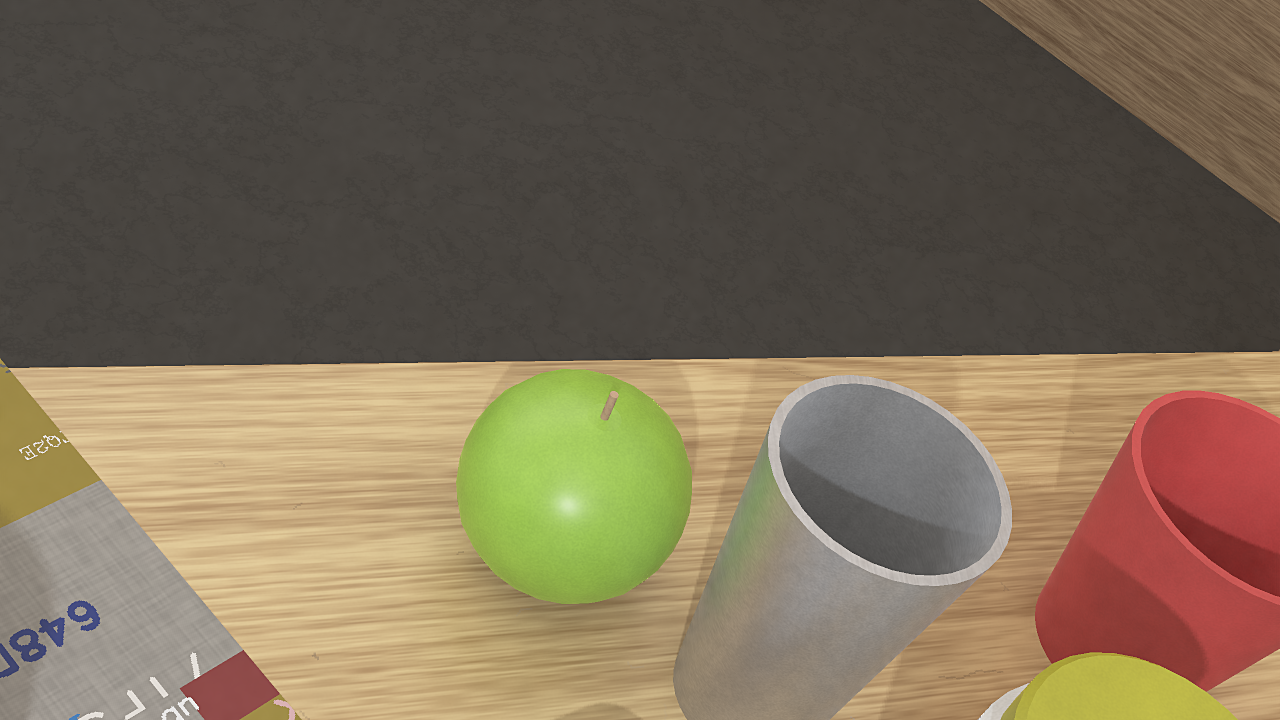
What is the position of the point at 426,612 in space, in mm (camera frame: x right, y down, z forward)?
(-63, 75, 444)

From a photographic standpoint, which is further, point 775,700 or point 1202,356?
point 1202,356

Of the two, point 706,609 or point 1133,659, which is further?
point 706,609

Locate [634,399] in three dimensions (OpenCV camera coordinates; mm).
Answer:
(-2, 12, 439)

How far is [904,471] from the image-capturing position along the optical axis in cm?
41.8

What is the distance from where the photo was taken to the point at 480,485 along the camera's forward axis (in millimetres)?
427

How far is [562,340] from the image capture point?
6.158 feet

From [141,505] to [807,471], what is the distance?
195 mm

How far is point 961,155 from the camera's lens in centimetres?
242.6

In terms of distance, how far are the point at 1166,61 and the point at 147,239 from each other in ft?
5.74

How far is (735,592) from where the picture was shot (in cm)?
40.0

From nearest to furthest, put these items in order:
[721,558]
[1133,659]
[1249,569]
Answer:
[1133,659] < [721,558] < [1249,569]

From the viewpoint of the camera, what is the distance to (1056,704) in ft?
1.12

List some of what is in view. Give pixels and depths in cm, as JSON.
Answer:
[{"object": "cup", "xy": [1154, 568], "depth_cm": 44.6}]

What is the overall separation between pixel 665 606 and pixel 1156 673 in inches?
6.40

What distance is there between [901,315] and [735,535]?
174.7 centimetres

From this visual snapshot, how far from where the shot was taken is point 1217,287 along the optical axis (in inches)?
94.08

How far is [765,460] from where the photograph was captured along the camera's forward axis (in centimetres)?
37.7
